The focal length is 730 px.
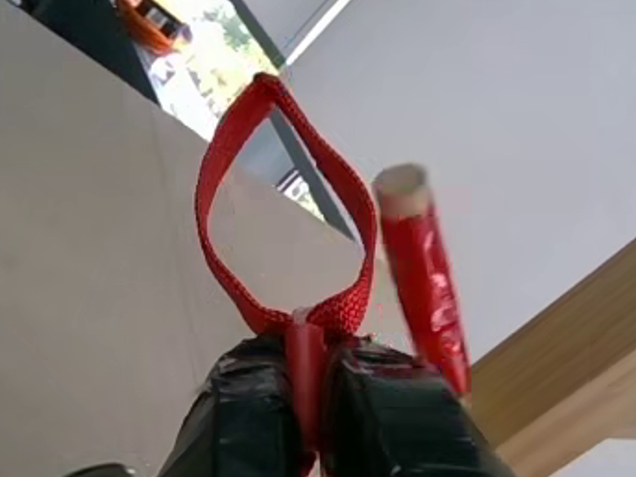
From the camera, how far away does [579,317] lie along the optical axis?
0.455 feet

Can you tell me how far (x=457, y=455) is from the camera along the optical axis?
0.220ft

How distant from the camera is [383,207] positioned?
0.355ft

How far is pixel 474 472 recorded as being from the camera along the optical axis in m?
0.065

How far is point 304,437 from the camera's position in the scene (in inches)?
3.28

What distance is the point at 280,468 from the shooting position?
0.064 m

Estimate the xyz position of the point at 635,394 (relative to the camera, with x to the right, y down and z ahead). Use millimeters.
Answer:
(55, 28, 133)

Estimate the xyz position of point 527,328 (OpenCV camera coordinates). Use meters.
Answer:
(0.040, 0.017, 0.145)

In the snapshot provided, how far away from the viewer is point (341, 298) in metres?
0.111

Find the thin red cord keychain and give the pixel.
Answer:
[272,211]

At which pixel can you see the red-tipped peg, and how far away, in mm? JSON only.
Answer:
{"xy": [420, 276], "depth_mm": 110}

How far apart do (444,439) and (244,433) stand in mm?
19

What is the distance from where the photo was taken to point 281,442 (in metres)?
0.068
